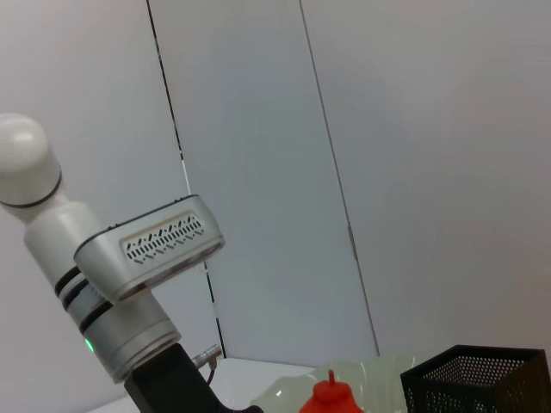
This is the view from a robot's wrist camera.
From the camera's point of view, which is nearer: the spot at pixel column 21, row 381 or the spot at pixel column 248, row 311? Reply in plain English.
That's the spot at pixel column 21, row 381.
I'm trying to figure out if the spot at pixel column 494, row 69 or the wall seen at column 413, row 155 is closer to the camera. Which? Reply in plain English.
The spot at pixel column 494, row 69 is nearer the lens.
